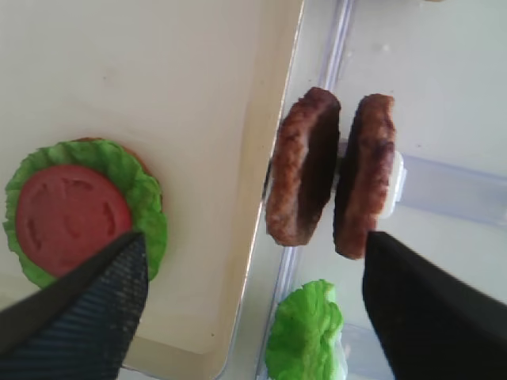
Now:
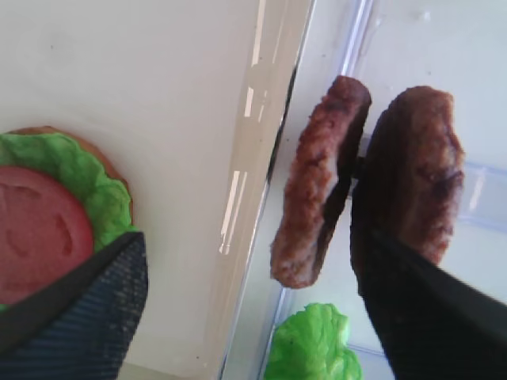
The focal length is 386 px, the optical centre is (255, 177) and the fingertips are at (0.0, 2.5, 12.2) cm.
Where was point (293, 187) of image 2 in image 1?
[277, 156]
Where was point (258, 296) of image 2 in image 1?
[264, 280]
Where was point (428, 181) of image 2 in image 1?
[368, 148]
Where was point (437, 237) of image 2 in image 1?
[378, 187]
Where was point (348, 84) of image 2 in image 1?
[318, 91]
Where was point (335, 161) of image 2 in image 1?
[307, 138]
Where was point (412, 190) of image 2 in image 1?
[359, 156]
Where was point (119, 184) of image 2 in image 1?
[152, 180]
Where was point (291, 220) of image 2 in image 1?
[277, 181]
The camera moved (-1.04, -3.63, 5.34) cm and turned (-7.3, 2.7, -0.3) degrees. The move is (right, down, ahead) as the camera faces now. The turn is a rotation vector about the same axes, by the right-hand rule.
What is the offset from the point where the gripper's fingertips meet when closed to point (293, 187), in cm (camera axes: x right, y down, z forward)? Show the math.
In image 1: (277, 156)
Lens distortion: small
With the camera's turn undone = (277, 156) rotated by (7.3, -2.7, 0.3) degrees = (259, 106)
Shift in y = 106 − 187 = -81 px
Pixels from centre = 106 − 177 = -71 px
Depth = (focal length × move down − pixels from centre × move ahead) ÷ shift = (386 × (-3.63) − (-71) × 5.34) ÷ (-81) = (-1401.18 − (-379.14)) ÷ (-81) = -1022.04 ÷ (-81) = 12.6 cm
Right of the camera = (x − centre x) × depth ÷ focal length = (293 − 255) × 12.6 ÷ 386 = 1.2 cm
Down from the camera = (y − centre y) × depth ÷ focal length = (187 − 177) × 12.6 ÷ 386 = 0.3 cm
Offset = (right, down, depth) − fingertips = (1.2, 0.3, 12.6) − (0.0, 2.5, 12.2) = (1.2, -2.2, 0.4) cm
Between the fingers? no
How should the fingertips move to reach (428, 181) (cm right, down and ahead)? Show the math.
In image 1: (368, 148)
Lens distortion: small
With the camera's turn undone = (368, 148) rotated by (7.3, -2.7, 0.3) degrees = (351, 99)
Shift in y = 99 − 181 = -82 px
Pixels from centre = 99 − 177 = -78 px
Depth = (focal length × move down − pixels from centre × move ahead) ÷ shift = (386 × (-3.63) − (-78) × 5.34) ÷ (-82) = (-1401.18 − (-416.52)) ÷ (-82) = -984.66 ÷ (-82) = 12.0 cm
Right of the camera = (x − centre x) × depth ÷ focal length = (428 − 255) × 12.0 ÷ 386 = 5.4 cm
Down from the camera = (y − centre y) × depth ÷ focal length = (181 − 177) × 12.0 ÷ 386 = 0.1 cm
Offset = (right, down, depth) − fingertips = (5.4, 0.1, 12.0) − (0.0, 2.5, 12.2) = (5.4, -2.4, -0.2) cm
Between the fingers? no
